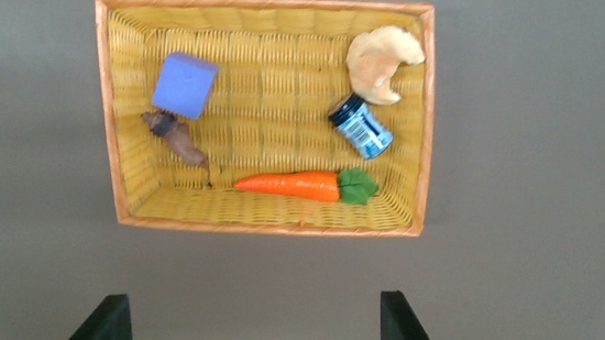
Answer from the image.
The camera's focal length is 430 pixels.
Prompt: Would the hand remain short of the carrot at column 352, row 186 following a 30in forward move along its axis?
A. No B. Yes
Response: A

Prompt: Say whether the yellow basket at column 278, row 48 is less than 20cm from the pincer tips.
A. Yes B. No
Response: B

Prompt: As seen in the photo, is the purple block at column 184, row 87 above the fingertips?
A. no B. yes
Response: B

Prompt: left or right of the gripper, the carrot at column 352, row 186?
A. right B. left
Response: A

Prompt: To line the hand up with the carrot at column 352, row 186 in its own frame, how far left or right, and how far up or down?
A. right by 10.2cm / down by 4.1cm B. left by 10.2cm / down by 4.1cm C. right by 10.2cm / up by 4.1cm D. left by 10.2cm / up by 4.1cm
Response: A

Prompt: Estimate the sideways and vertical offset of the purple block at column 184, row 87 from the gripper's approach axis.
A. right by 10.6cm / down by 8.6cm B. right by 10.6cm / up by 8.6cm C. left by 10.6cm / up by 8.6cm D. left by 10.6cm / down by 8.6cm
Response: C

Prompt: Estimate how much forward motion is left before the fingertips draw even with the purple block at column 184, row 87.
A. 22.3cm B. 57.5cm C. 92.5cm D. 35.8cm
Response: D

